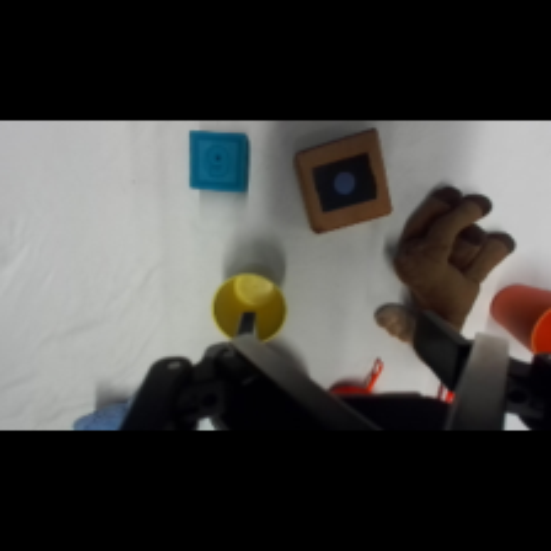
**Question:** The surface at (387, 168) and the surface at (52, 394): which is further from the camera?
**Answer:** the surface at (52, 394)

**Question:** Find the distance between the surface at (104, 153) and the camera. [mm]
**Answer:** 343 millimeters

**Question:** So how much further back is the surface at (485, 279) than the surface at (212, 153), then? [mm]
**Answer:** 80 millimeters

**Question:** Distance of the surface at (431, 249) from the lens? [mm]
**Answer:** 318 millimeters

